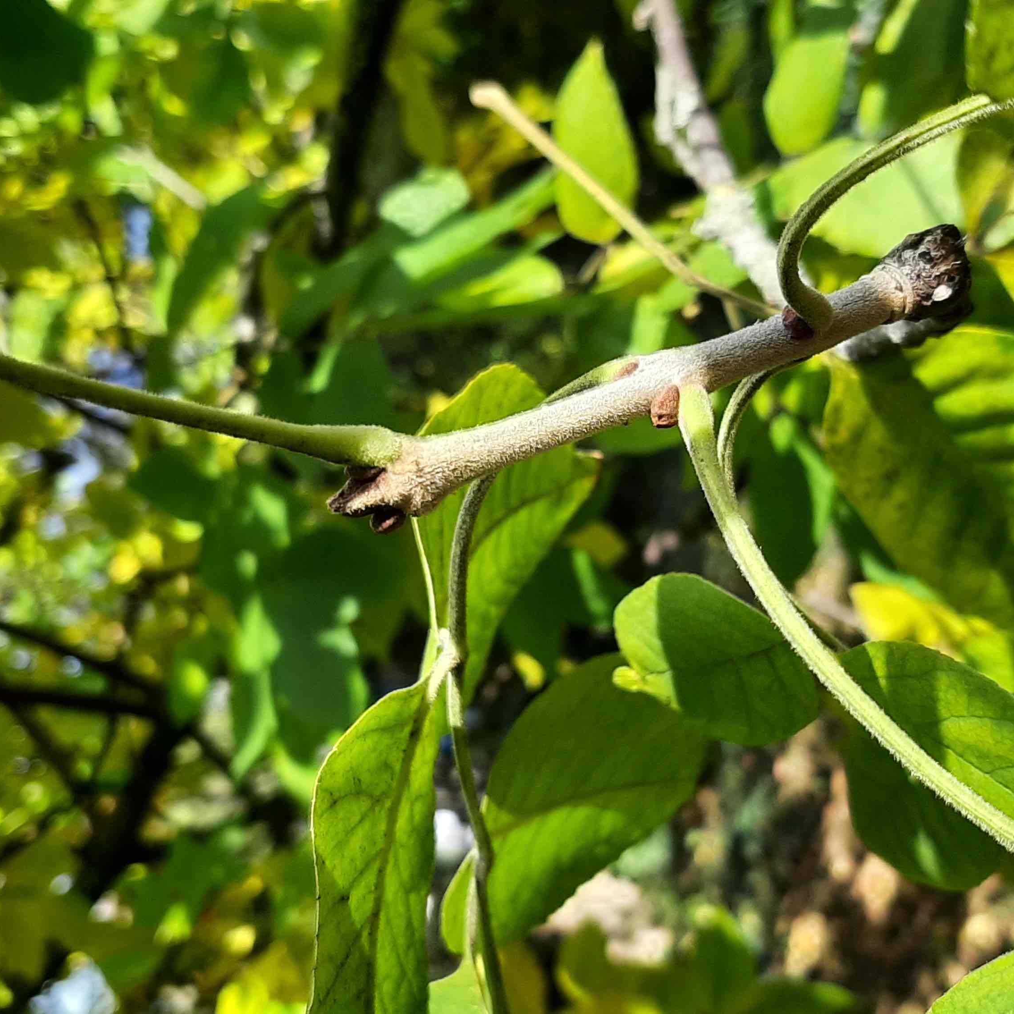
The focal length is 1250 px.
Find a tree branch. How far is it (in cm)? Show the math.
Position in the image: (661, 372)
Edge pixels: (331, 508), (964, 264)
Size in the image = sqrt((964 - 331)^2 + (508 - 264)^2) = 678 px
Actual size: about 7.7 cm
Distance = focal length * actual size / size in the image = 1250 * 7.7 / 678 = 14.2 cm
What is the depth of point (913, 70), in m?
0.235
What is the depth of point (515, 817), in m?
0.176
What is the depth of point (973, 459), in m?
0.191
